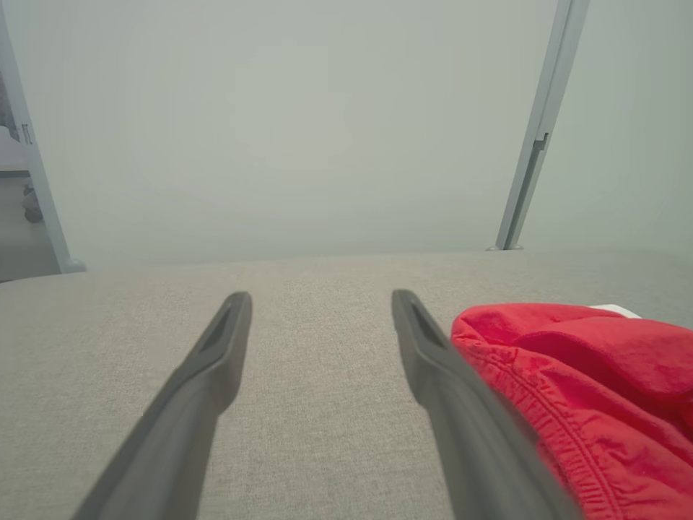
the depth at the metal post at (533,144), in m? 0.813
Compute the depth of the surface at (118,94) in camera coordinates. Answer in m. 0.601
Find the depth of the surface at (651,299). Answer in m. 0.413
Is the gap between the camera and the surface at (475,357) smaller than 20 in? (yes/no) yes
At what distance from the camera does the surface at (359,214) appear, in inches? 31.2
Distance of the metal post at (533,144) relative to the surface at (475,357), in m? 0.740
